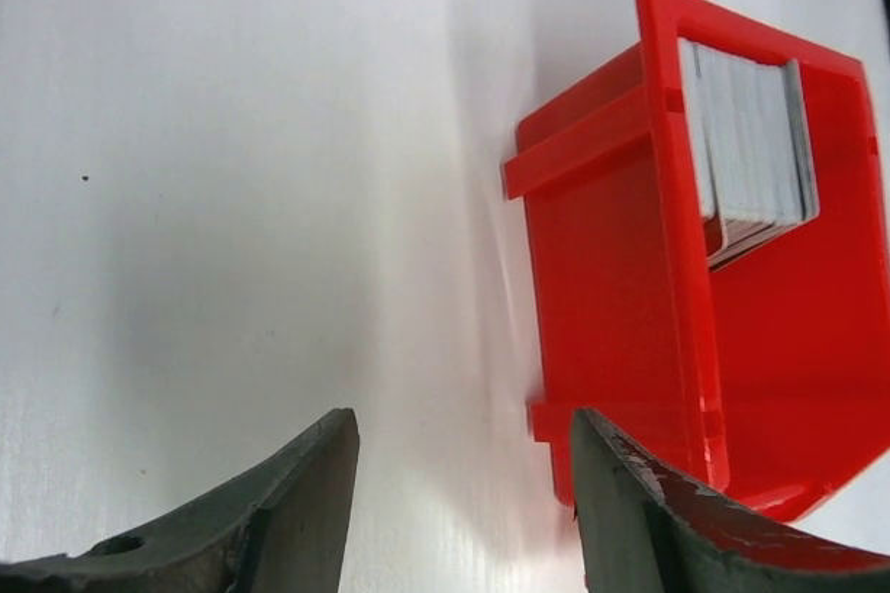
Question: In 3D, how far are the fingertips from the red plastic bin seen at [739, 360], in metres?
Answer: 0.166

